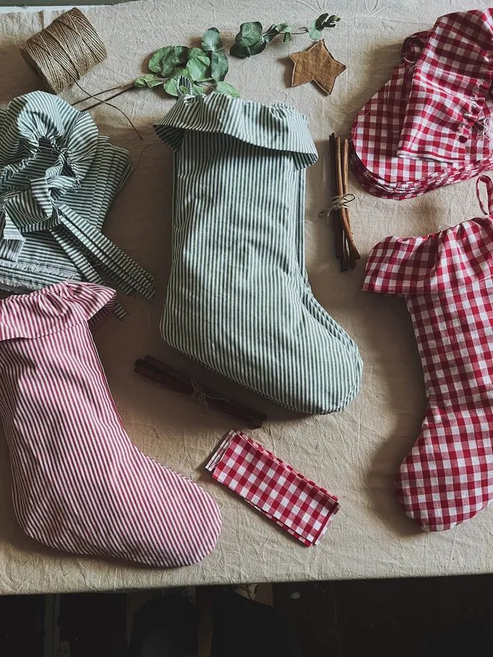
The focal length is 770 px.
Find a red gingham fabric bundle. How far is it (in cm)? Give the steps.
Location: (274, 487)
Opposite edges: (219, 447), (326, 526)
Size in pixels = √((326 - 219)² + (526 - 447)²) = 133 px
Real size ≈ 15.9 cm
Distance from the camera = focal length × real size / size in pixels = 770 × 15.9 / 133 = 92.1 cm
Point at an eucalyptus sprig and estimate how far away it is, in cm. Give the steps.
Location: (261, 39)
Opposite edges: (229, 48), (340, 19)
Size in pixels = √((340 - 229)² + (48 - 19)²) = 115 px
Real size ≈ 14.8 cm
Distance from the camera = focal length × real size / size in pixels = 770 × 14.8 / 115 = 99.1 cm
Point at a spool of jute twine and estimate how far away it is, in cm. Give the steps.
Location: (64, 51)
Opposite edges: (35, 72), (93, 27)
Size in pixels = √((93 - 35)² + (72 - 27)²) = 73 px
Real size ≈ 9.1 cm
Distance from the camera = focal length × real size / size in pixels = 770 × 9.1 / 73 = 96.0 cm
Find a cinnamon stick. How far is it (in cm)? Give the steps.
Location: (338, 211)
Opposite edges: (336, 135), (343, 271)
Size in pixels = √((343 - 336)² + (271 - 135)²) = 136 px
Real size ≈ 16.9 cm
Distance from the camera = focal length × real size / size in pixels = 770 × 16.9 / 136 = 95.7 cm
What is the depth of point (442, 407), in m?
0.914
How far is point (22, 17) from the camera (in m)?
1.019
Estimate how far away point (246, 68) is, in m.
1.008
